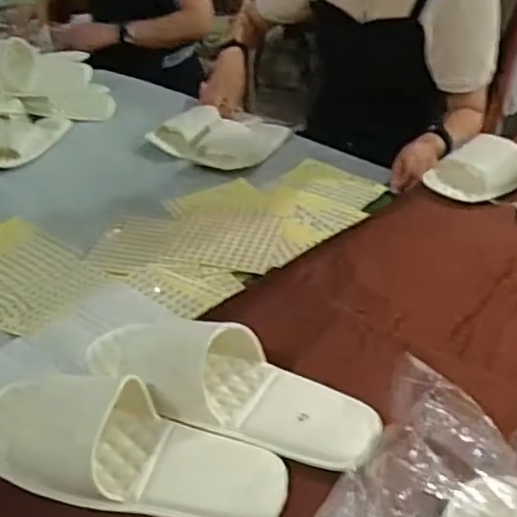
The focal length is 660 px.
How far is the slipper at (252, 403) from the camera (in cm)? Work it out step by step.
Opposite edges: (102, 336), (381, 432)
Real size parallel to the image plane ≈ 24.9 cm
Size in pixels = sqrt((381 - 102)^2 + (432 - 336)^2) = 295 px
Distance from the camera = focal length * real size / size in pixels = 660 * 24.9 / 295 = 55.7 cm
